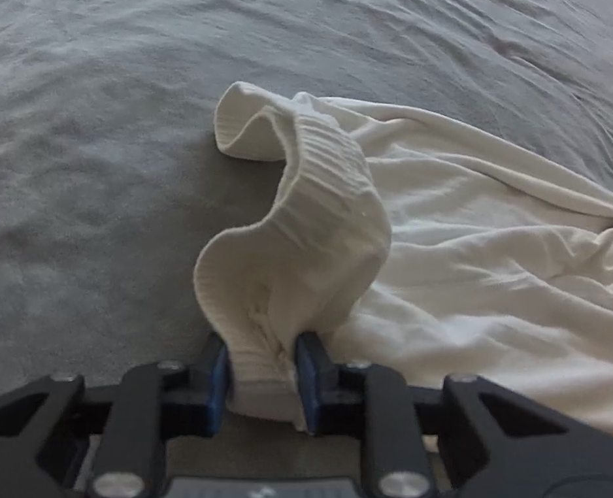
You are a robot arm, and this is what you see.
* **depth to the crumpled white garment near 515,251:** 8.4 inches
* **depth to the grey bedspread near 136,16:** 10.8 inches
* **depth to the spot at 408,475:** 2.7 inches
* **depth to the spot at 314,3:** 13.4 inches
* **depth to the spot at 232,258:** 5.6 inches
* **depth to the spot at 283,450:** 6.2 inches
